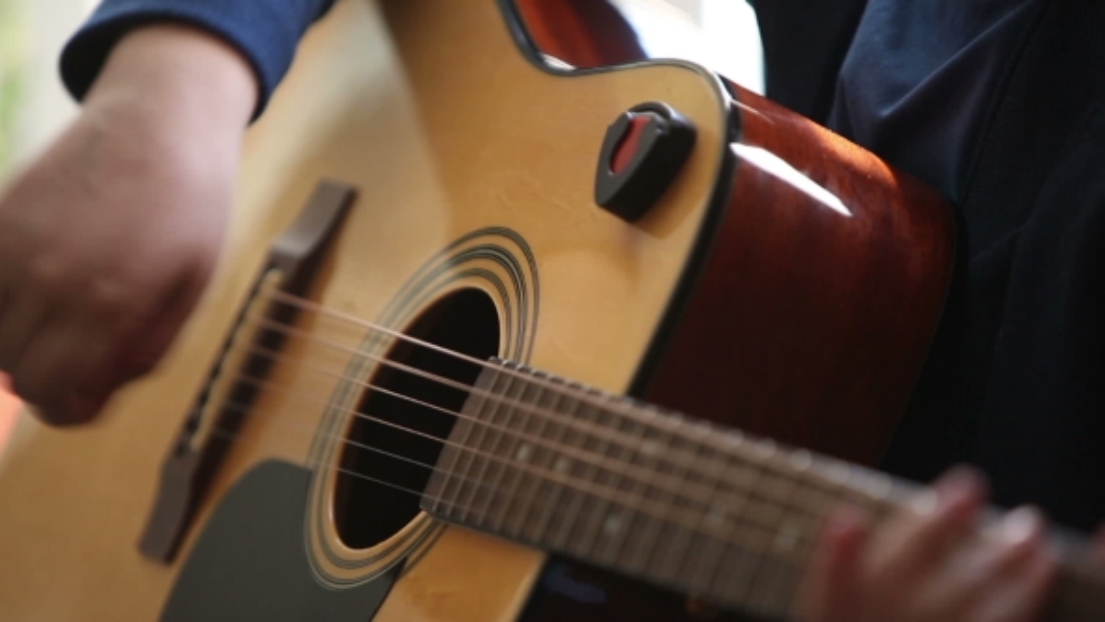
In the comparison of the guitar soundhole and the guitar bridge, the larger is the guitar bridge.
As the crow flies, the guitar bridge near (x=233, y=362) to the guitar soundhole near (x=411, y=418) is 9.1 centimeters.
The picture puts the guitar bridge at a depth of 57.5 centimeters.
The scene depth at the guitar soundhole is 53.0 centimeters.
